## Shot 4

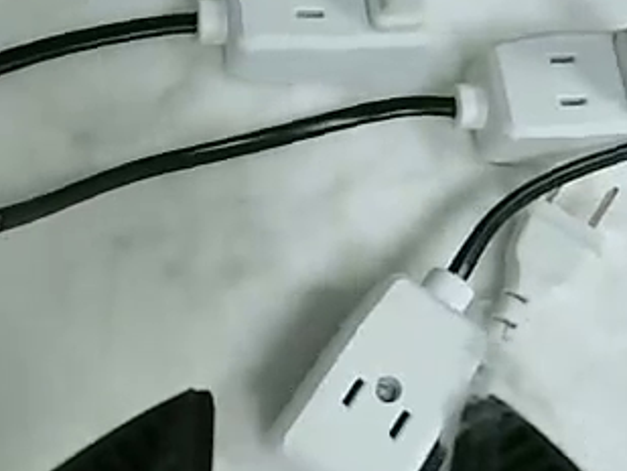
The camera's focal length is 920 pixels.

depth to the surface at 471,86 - 24.5 cm
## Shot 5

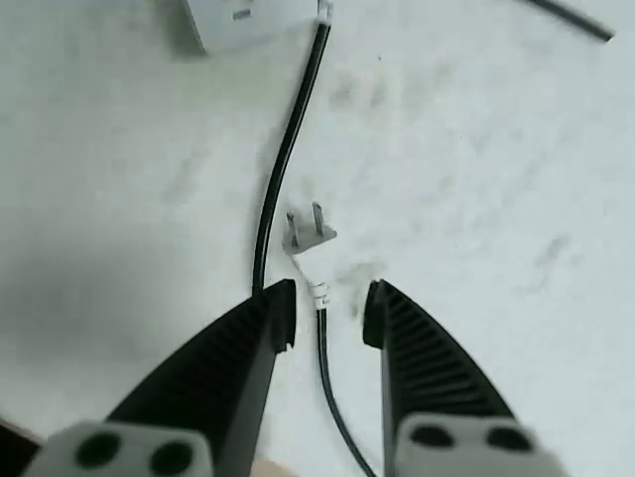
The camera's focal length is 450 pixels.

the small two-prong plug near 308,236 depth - 21.1 cm
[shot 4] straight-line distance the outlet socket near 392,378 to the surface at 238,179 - 6.5 cm
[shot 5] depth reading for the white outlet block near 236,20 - 17.5 cm
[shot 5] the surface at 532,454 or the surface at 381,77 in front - The surface at 532,454
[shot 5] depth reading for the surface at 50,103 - 19.5 cm
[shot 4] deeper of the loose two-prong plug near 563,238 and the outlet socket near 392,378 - The loose two-prong plug
